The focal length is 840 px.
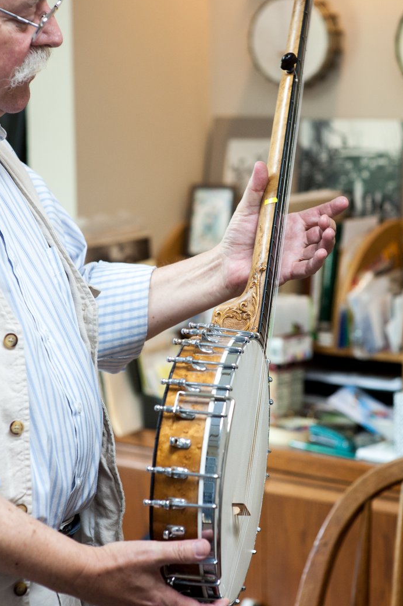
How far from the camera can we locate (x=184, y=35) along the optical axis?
2.90 meters

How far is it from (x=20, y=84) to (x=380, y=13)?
1996mm

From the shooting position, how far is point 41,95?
2454mm

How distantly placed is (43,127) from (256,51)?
844mm

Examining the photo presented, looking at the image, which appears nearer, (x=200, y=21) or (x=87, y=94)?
(x=87, y=94)

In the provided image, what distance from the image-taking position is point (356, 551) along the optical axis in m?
2.03

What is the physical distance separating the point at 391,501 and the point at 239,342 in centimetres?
125

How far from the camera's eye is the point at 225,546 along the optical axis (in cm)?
88

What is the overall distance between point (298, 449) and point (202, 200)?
102 centimetres

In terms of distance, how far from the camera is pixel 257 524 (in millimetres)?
1069

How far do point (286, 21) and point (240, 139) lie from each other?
43 centimetres

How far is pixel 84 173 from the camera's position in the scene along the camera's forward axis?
250 centimetres

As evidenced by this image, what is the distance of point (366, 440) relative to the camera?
91.0 inches

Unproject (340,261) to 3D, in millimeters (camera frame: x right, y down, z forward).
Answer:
(423, -127, 2536)

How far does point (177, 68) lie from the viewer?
2.88 metres

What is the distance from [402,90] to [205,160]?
2.47 feet

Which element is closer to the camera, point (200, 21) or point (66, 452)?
point (66, 452)

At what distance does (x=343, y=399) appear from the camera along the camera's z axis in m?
2.48

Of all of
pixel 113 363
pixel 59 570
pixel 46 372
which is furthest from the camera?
pixel 113 363

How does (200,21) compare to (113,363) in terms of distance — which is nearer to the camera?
(113,363)

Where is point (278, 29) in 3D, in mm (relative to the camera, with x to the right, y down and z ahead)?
(258, -920, 2794)

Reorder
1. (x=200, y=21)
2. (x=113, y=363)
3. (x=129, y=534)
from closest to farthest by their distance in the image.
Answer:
(x=113, y=363)
(x=129, y=534)
(x=200, y=21)

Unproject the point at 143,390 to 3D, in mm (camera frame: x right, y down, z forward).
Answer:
(-171, 260, 2488)
